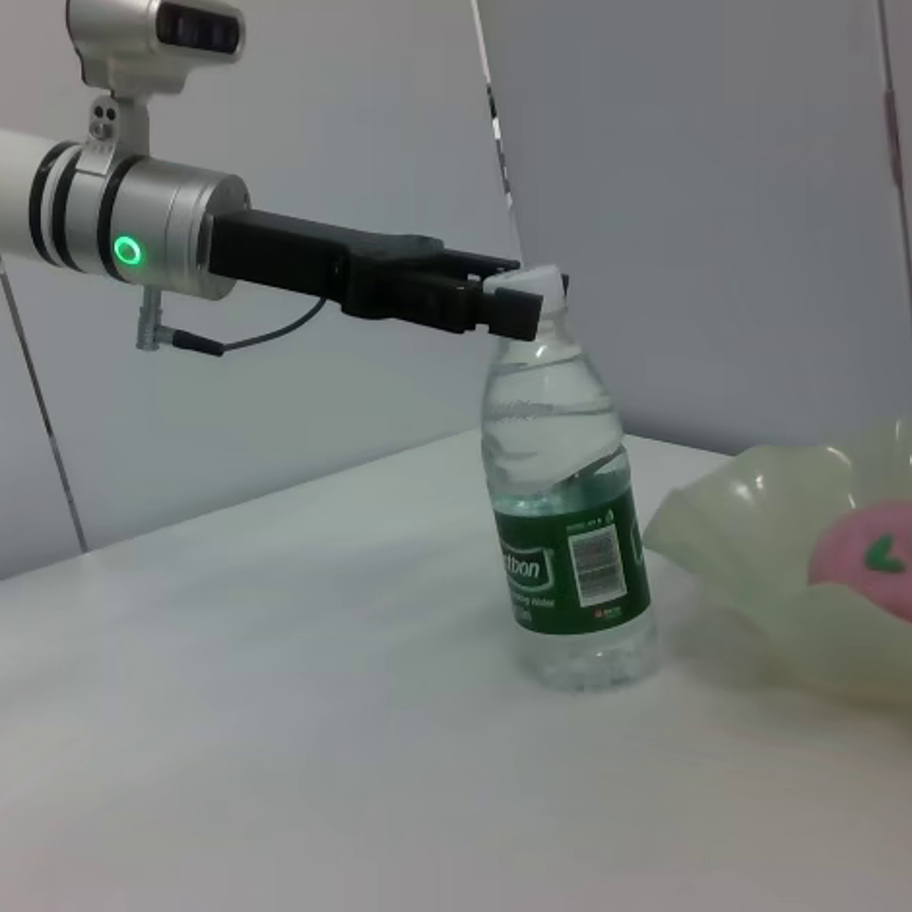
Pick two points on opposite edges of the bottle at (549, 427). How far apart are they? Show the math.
Real size ≈ 17.7 cm
Opposite edges: (519, 271), (599, 687)
Size in pixels = sqrt((599 - 519)^2 + (687 - 271)^2) = 424 px
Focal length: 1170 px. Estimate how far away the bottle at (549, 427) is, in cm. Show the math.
Distance from the camera = focal length * real size / size in pixels = 1170 * 17.7 / 424 = 48.8 cm
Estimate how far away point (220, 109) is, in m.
0.87
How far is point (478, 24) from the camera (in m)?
0.93
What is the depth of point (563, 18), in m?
0.82
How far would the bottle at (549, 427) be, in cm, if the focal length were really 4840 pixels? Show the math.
Distance from the camera = focal length * real size / size in pixels = 4840 * 17.7 / 424 = 202.0 cm
